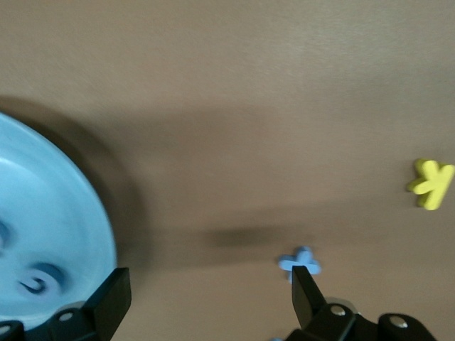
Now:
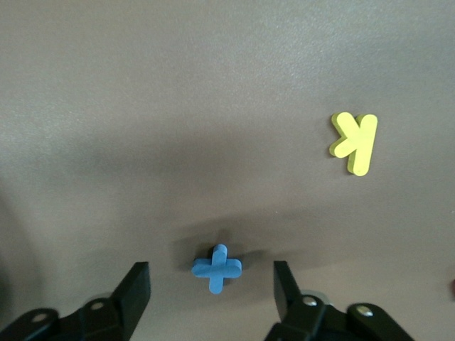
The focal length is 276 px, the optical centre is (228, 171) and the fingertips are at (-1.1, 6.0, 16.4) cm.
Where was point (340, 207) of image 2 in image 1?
[405, 231]
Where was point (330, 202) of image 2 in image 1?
[398, 226]
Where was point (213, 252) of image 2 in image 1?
[298, 252]
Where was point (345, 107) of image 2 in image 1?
[430, 155]
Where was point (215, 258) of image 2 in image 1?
[300, 257]
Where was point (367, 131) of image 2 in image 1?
[444, 177]
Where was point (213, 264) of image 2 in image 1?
[299, 262]
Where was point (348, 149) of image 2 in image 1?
[426, 189]
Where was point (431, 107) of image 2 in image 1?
out of view
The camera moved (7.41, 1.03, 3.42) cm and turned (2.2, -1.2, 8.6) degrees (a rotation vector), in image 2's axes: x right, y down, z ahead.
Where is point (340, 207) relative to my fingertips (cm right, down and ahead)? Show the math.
Same point in image 1: (405, 231)
Lens distortion: small
With the camera's turn undone = (405, 231) rotated by (-2.2, 1.2, -8.6) degrees = (423, 215)
Disparity in x = 423 - 340 = 83 px
Pixels from centre = 423 - 228 = 195 px
Depth = (focal length × move right - pixels from centre × move ahead) / disparity = (276 × 7.41 - 195 × 3.42) / 83 = (2045.16 - 666.9) / 83 = 1378.26 / 83 = 16.6 cm
Right of the camera = (x - centre x) × depth / focal length = (340 - 228) × 16.6 / 276 = 6.7 cm
Down from the camera = (y - centre y) × depth / focal length = (207 - 171) × 16.6 / 276 = 2.2 cm
From the fingertips = (right, down, depth) - fingertips = (6.7, 2.2, 16.6) - (-1.1, 6.0, 16.4) = (7.8, -3.8, 0.2) cm
Would the fingertips close on that exact spot? no
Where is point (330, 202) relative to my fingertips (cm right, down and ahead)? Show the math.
Same point in image 1: (398, 226)
Lens distortion: small
With the camera's turn undone = (398, 226) rotated by (-2.2, 1.2, -8.6) degrees = (415, 211)
Disparity in x = 415 - 330 = 85 px
Pixels from centre = 415 - 228 = 187 px
Depth = (focal length × move right - pixels from centre × move ahead) / disparity = (276 × 7.41 - 187 × 3.42) / 85 = (2045.16 - 639.54) / 85 = 1405.62 / 85 = 16.5 cm
Right of the camera = (x - centre x) × depth / focal length = (330 - 228) × 16.5 / 276 = 6.1 cm
Down from the camera = (y - centre y) × depth / focal length = (202 - 171) × 16.5 / 276 = 1.9 cm
From the fingertips = (right, down, depth) - fingertips = (6.1, 1.9, 16.5) - (-1.1, 6.0, 16.4) = (7.2, -4.1, 0.1) cm
Would the fingertips close on that exact spot? no
